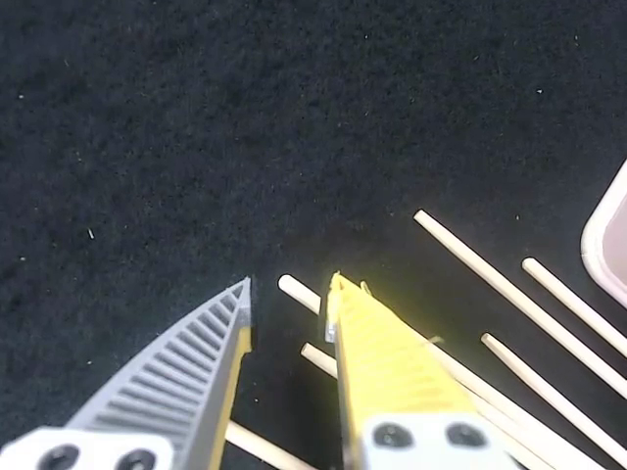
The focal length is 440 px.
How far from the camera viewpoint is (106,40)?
17.8 centimetres

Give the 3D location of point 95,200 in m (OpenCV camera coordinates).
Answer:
(-0.076, -0.011, 0.164)

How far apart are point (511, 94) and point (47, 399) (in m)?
0.22

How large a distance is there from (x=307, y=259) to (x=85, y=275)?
0.08 m

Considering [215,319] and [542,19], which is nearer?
[215,319]

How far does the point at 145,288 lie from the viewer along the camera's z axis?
6.28 inches

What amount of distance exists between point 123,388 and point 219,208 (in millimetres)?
89

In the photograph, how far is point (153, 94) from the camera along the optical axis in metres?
0.18

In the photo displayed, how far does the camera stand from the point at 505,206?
7.39 inches

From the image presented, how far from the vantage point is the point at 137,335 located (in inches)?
6.13

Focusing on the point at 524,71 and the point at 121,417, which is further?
the point at 524,71

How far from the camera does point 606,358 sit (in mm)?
179

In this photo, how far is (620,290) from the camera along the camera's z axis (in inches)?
7.20

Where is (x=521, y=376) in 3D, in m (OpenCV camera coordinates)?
(0.084, 0.056, 0.172)

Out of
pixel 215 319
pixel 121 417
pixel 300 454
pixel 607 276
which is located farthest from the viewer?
pixel 607 276

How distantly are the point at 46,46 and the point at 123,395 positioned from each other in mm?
149

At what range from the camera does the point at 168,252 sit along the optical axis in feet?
0.54

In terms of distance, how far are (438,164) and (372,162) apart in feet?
0.09

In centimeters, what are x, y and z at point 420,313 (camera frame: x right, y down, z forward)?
(4.5, 3.3, 17.2)

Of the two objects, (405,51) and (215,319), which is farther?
(405,51)

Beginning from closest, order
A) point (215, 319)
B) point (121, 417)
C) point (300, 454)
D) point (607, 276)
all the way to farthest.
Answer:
point (121, 417) < point (215, 319) < point (300, 454) < point (607, 276)

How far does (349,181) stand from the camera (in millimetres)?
180
